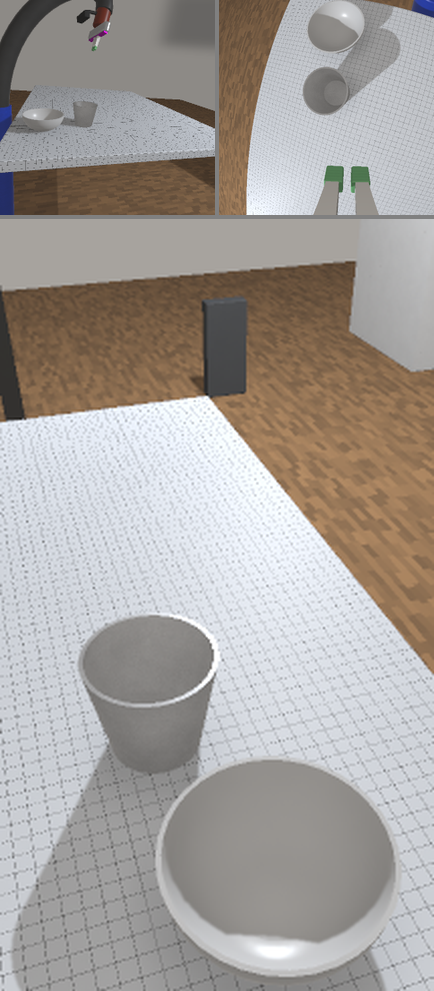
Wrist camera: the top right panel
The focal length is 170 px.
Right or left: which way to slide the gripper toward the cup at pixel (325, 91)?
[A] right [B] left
B
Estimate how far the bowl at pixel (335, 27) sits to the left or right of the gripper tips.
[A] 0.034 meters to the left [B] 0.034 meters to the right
A
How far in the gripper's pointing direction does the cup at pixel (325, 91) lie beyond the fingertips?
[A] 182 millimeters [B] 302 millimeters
B
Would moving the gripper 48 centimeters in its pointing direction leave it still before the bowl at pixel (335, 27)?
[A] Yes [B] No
B
